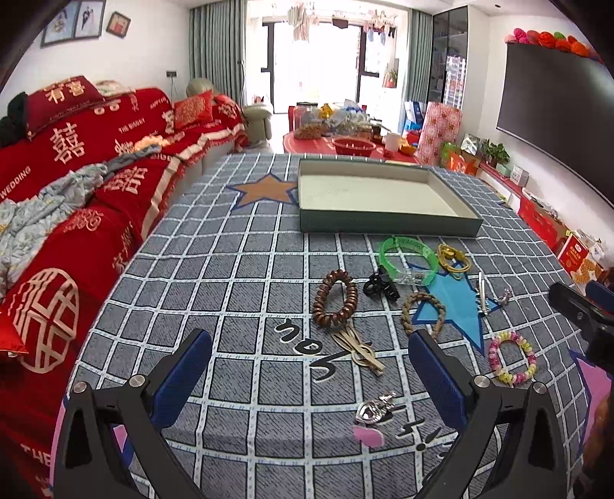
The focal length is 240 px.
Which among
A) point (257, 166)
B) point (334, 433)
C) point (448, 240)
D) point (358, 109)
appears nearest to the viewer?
point (334, 433)

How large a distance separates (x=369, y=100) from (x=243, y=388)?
5.124 meters

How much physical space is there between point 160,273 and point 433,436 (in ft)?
1.052

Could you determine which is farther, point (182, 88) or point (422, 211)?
point (182, 88)

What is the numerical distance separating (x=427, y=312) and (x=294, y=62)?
4.940 meters

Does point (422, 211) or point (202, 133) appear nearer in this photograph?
point (422, 211)

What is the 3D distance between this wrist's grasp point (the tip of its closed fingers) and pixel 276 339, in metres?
0.075

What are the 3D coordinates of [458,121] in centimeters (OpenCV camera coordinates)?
(163.3, -155.7, 188.8)

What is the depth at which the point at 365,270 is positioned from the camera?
0.257m

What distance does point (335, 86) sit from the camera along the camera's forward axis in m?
3.660

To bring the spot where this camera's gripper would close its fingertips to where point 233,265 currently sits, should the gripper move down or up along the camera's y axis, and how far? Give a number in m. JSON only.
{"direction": "up", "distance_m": 0.032}

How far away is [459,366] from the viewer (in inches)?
2.78

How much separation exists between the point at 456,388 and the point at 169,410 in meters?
0.100

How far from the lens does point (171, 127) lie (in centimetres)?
158.8

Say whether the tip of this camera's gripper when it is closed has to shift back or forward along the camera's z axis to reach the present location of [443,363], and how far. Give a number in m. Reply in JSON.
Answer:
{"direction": "back", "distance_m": 0.056}

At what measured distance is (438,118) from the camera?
1959 mm

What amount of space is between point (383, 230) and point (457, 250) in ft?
0.353

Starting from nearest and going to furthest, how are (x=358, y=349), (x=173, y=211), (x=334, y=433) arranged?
(x=334, y=433)
(x=358, y=349)
(x=173, y=211)

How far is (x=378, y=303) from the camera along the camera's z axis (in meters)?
0.223

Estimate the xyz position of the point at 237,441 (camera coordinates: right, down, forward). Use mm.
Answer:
(-50, 123, 123)

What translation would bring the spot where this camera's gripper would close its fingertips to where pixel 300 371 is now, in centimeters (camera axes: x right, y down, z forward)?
(-0.7, 5.0, 4.0)

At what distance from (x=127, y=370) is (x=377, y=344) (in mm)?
230

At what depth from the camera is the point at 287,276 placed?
0.247m

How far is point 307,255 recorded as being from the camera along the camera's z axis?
0.891 ft

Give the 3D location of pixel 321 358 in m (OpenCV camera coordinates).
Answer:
(0.009, 0.077, 0.180)

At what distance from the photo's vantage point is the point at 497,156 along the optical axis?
5.369 feet

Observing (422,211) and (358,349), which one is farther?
(422,211)
